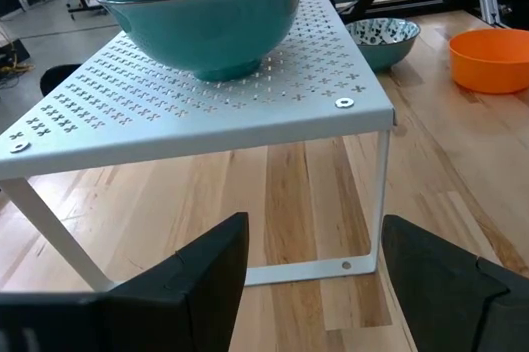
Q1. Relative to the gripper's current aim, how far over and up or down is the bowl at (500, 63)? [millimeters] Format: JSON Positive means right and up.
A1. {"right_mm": 229, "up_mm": 50}

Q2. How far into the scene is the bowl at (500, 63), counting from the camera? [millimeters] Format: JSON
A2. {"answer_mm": 370}

